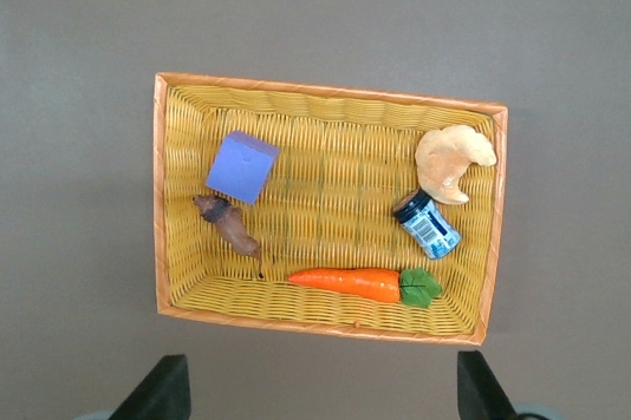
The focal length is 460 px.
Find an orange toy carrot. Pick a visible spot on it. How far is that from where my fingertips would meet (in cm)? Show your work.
Where the fingertips would meet: pixel (324, 359), depth: about 16.4 cm
Orange toy carrot: pixel (377, 284), depth: about 56.3 cm
Ahead = object depth - fingertip depth = 56.3 - 16.4 = 39.9 cm
Right of the fingertips: about 3.9 cm
Down from the fingertips: about 5.3 cm
Total distance = sqrt(ahead^2 + right^2 + down^2) = sqrt(39.9^2 + 3.9^2 + 5.3^2) = 40.4 cm
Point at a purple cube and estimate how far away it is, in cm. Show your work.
Pixel: (246, 158)
Edge pixels: (229, 195), (254, 138)
Size in pixels = sqrt((254 - 229)^2 + (195 - 138)^2) = 62 px
Real size: about 7.1 cm
Depth = focal length * real size / size in pixels = 460 * 7.1 / 62 = 52.7 cm
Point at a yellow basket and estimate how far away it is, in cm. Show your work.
Pixel: (347, 140)
Edge pixels: (155, 195), (499, 226)
Size in pixels = sqrt((499 - 155)^2 + (226 - 195)^2) = 345 px
Real size: about 39.2 cm
Depth = focal length * real size / size in pixels = 460 * 39.2 / 345 = 52.3 cm
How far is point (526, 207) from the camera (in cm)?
58.1
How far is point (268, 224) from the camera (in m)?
0.58
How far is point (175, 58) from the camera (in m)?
0.56
